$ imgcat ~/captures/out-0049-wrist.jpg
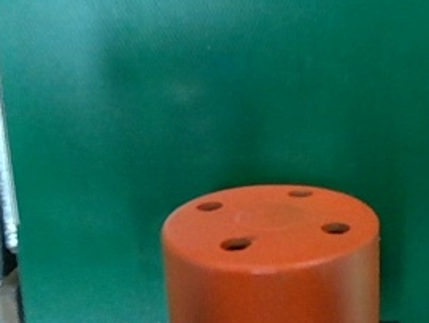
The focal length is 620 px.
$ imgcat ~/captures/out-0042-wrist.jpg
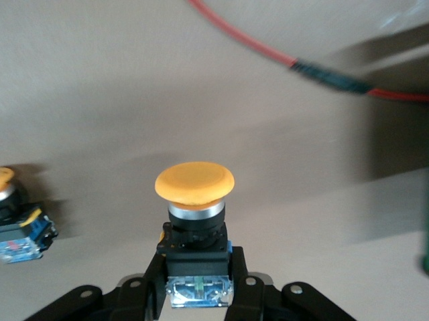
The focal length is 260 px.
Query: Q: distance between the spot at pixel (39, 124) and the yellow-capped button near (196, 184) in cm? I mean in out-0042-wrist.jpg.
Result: about 15.6 cm
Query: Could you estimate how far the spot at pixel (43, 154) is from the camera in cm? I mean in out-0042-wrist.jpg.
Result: about 21.2 cm
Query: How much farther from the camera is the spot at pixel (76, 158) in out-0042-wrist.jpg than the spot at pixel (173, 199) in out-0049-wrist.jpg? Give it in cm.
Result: 4.8 cm
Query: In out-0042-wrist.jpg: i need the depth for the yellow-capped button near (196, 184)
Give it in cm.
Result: about 12.2 cm
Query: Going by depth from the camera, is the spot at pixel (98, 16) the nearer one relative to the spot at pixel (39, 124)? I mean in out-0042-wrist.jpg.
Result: yes
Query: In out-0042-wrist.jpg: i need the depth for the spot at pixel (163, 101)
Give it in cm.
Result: about 19.7 cm
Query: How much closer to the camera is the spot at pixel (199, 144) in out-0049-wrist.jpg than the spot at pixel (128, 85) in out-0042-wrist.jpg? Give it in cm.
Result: 2.9 cm
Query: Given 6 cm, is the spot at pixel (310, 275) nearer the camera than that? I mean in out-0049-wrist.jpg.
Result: no
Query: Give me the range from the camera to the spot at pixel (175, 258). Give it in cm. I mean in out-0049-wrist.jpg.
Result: about 12.3 cm
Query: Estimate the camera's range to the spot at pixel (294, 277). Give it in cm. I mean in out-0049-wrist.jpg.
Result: about 11.1 cm
